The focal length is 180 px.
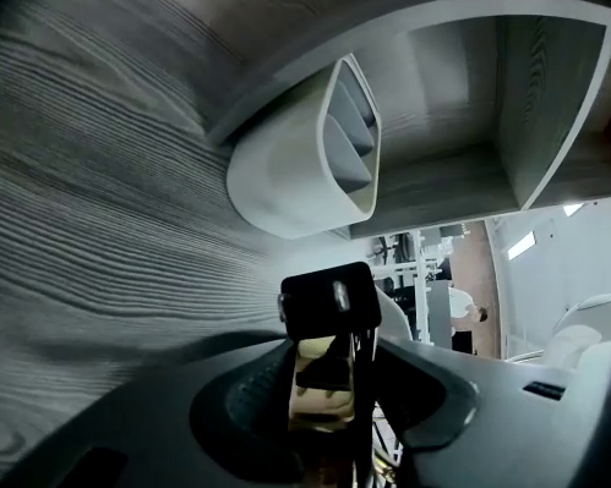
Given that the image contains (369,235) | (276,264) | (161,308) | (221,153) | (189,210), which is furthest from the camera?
(369,235)

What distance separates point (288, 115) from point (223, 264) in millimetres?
101

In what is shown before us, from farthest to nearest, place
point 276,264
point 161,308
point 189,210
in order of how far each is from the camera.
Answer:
point 276,264
point 189,210
point 161,308

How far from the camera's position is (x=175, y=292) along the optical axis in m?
0.090

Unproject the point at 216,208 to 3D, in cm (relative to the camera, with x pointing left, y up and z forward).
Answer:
(6.0, 2.4, 11.8)

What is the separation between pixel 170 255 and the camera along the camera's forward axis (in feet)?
0.299

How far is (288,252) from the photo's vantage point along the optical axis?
17.2cm

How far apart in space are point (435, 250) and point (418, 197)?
8.555ft

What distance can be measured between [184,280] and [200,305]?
17mm

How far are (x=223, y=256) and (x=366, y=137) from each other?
156 mm

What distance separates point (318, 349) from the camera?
0.079m

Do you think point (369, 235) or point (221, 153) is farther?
point (369, 235)

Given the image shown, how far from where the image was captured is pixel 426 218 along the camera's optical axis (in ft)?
0.810

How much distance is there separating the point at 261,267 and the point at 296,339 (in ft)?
0.241

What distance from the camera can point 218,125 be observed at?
10.8 cm

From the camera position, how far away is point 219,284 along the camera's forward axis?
0.113 metres

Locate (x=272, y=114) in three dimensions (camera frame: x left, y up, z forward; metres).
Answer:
(0.023, 0.085, 0.108)

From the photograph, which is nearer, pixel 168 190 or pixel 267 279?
pixel 168 190

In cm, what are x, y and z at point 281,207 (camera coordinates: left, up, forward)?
(1.6, 2.4, 11.8)

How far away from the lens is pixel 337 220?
126 millimetres

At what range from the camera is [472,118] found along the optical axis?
171mm

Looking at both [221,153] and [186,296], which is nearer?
[186,296]

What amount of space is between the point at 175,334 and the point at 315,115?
140mm
